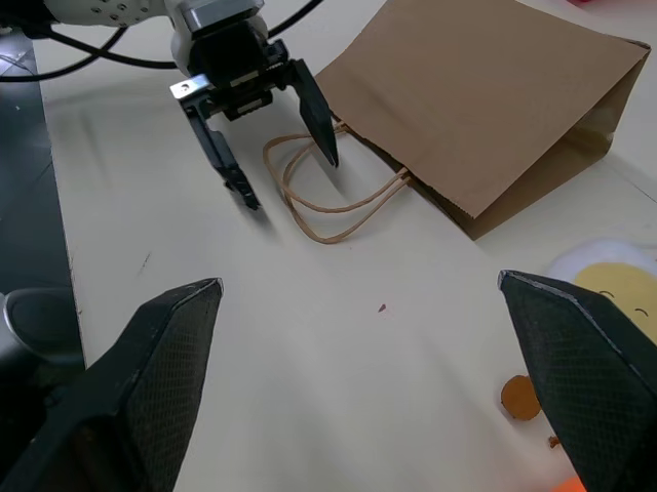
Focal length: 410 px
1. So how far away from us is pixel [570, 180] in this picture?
roughly 283 mm
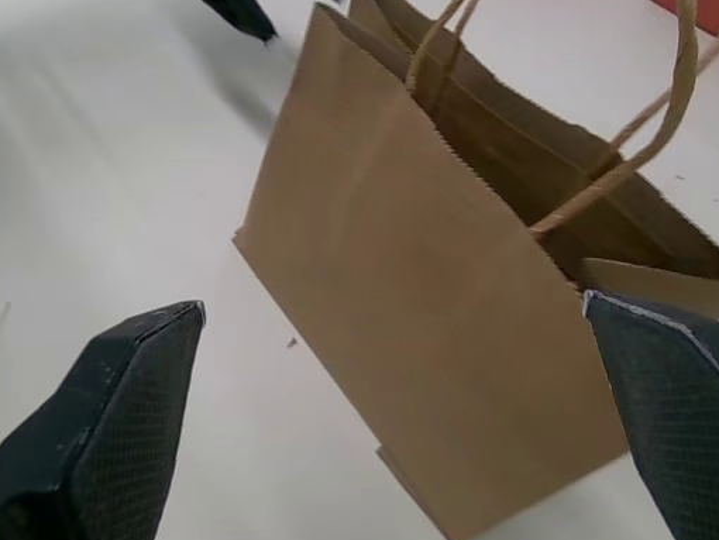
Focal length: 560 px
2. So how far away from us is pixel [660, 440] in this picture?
roughly 81 mm
